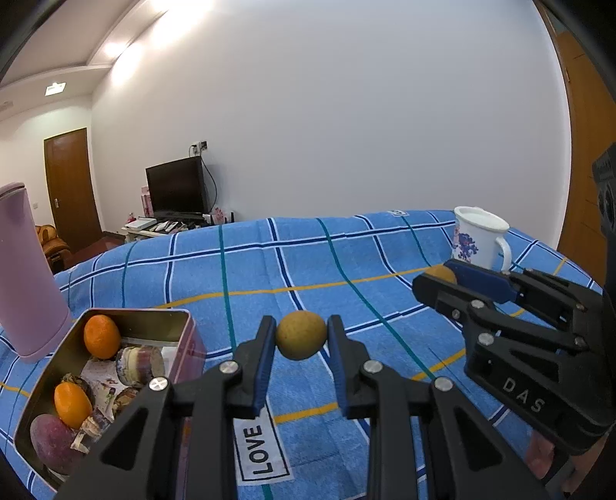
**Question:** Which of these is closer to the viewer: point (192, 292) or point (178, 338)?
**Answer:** Point (178, 338), I think.

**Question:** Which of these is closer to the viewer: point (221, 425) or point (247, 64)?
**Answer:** Point (221, 425), I think.

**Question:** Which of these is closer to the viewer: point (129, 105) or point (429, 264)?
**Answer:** Point (429, 264), I think.

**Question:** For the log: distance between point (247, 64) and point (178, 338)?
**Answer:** Best guess: 66.4 inches.

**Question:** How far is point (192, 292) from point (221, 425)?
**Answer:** 9.6 inches or so.

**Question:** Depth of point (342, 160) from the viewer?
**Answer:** Somewhere near 47.9 inches.

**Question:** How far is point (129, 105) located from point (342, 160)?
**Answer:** I'd say 100.0 inches.

